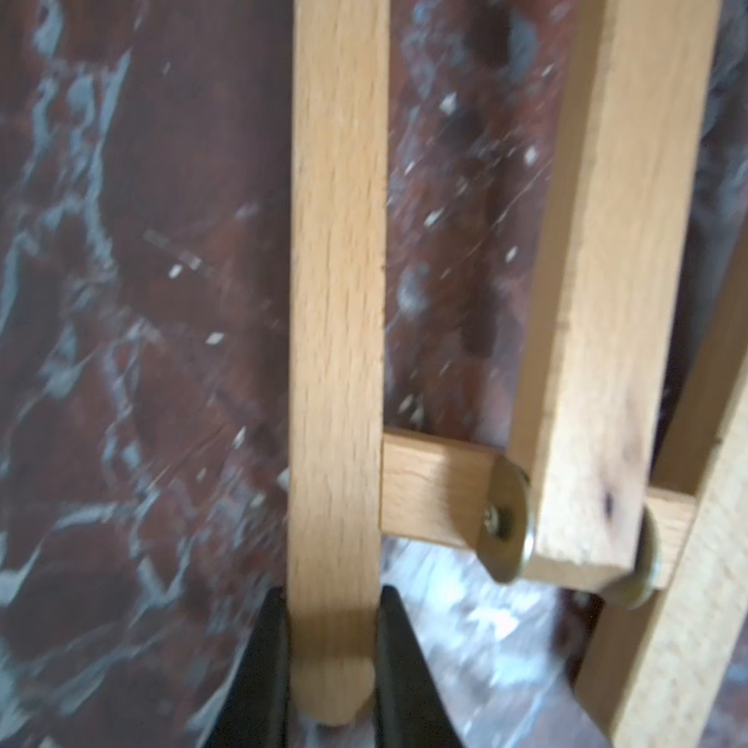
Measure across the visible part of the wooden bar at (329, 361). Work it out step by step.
True span ≈ 1.8 cm
Edge pixels: (290, 361), (382, 362)
Apparent span = sqrt((382 - 290)^2 + (362 - 361)^2) = 92 px
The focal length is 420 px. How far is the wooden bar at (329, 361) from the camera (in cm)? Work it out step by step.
Depth = focal length * true span / apparent span = 420 * 1.8 / 92 = 8.2 cm
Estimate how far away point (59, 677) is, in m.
0.10
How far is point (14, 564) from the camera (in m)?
0.10
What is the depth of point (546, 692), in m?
0.10
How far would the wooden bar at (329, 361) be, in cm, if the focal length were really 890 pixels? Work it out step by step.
Depth = focal length * true span / apparent span = 890 * 1.8 / 92 = 17.4 cm
